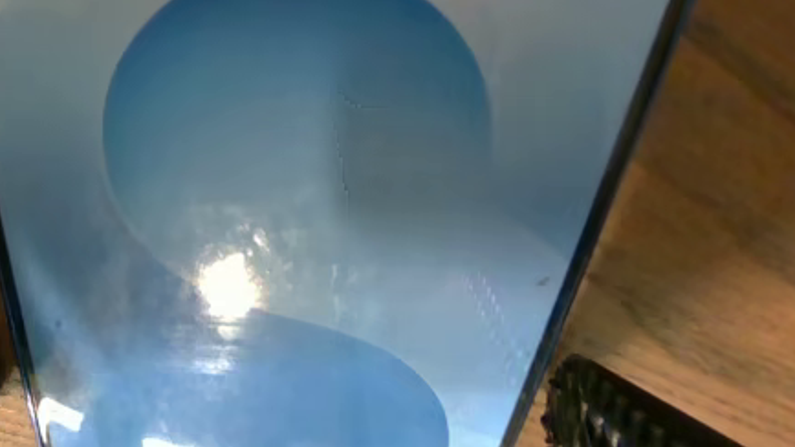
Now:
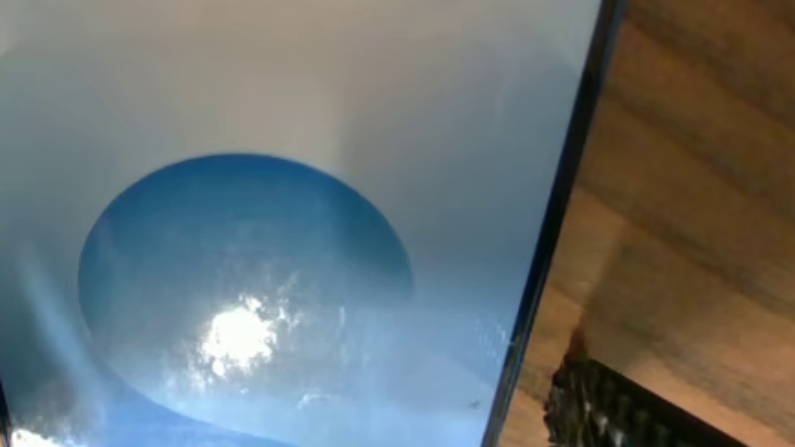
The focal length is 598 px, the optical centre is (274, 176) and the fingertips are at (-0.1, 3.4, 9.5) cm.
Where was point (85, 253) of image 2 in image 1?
[109, 96]
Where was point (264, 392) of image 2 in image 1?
[309, 264]
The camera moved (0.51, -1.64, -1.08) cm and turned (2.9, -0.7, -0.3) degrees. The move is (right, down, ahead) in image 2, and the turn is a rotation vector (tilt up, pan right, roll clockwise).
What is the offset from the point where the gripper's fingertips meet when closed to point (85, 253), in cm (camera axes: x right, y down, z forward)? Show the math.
In image 1: (109, 96)
Lens distortion: small
Corrected for the turn = (109, 96) rotated by (-2.9, 0.7, 0.3) degrees = (118, 126)
Parallax in y = 126 - 253 = -127 px
Pixels from centre = 126 - 176 = -50 px
Depth = (focal length * move down - pixels from centre * move ahead) / parallax = (598 * (-1.64) - (-50) * (-1.08)) / (-127) = (-980.72 - 54) / (-127) = -1034.72 / (-127) = 8.1 cm
Right of the camera = (x - centre x) * depth / focal length = (85 - 274) * 8.1 / 598 = -2.6 cm
Down from the camera = (y - centre y) * depth / focal length = (253 - 176) * 8.1 / 598 = 1.0 cm
From the fingertips = (right, down, depth) - fingertips = (-2.6, 1.0, 8.1) - (-0.1, 3.4, 9.5) = (-2.5, -2.4, -1.4) cm
Would closing now pinch that exact spot? no
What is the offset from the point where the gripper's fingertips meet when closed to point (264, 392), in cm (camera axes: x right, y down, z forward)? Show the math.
In image 1: (309, 264)
Lens distortion: small
Corrected for the turn = (309, 264) rotated by (-2.9, 0.7, 0.3) degrees = (316, 295)
Parallax in y = 295 - 392 = -97 px
Pixels from centre = 295 - 176 = 119 px
Depth = (focal length * move down - pixels from centre * move ahead) / parallax = (598 * (-1.64) - 119 * (-1.08)) / (-97) = (-980.72 - (-128.52)) / (-97) = -852.2 / (-97) = 8.8 cm
Right of the camera = (x - centre x) * depth / focal length = (264 - 274) * 8.8 / 598 = -0.1 cm
Down from the camera = (y - centre y) * depth / focal length = (392 - 176) * 8.8 / 598 = 3.2 cm
From the fingertips = (right, down, depth) - fingertips = (-0.1, 3.2, 8.8) - (-0.1, 3.4, 9.5) = (0.0, -0.2, -0.7) cm
Would closing now pinch that exact spot? yes
